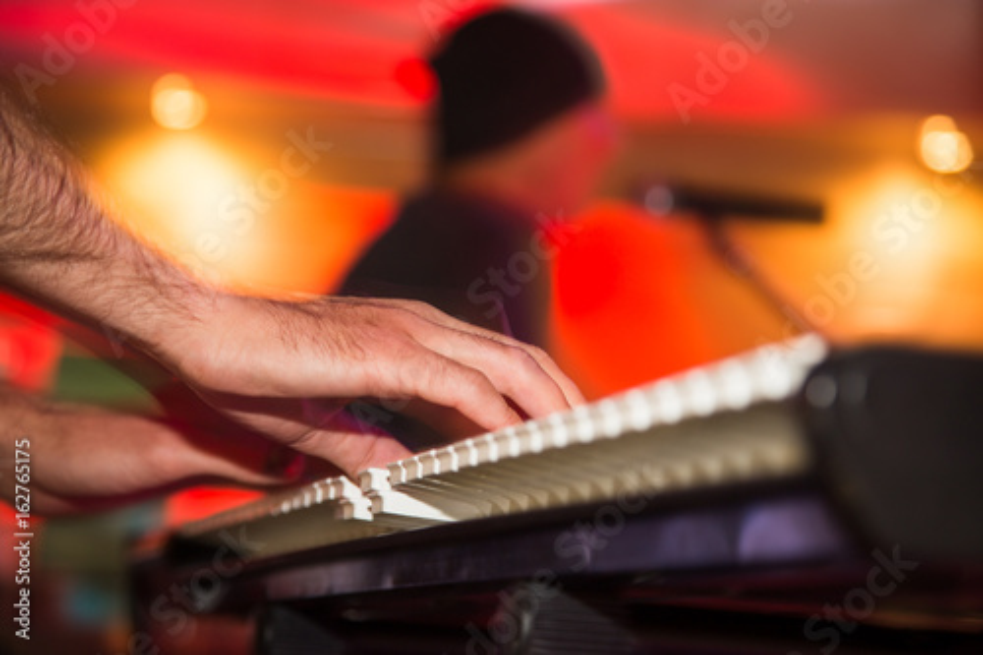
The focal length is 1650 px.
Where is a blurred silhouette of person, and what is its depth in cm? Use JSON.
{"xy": [498, 174], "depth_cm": 200.9}
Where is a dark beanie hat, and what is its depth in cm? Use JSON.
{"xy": [508, 79], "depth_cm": 200.4}
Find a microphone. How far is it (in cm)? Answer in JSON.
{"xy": [726, 203], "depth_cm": 165.0}
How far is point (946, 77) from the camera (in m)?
2.861
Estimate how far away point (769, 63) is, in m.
2.857
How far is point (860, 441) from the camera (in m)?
0.891
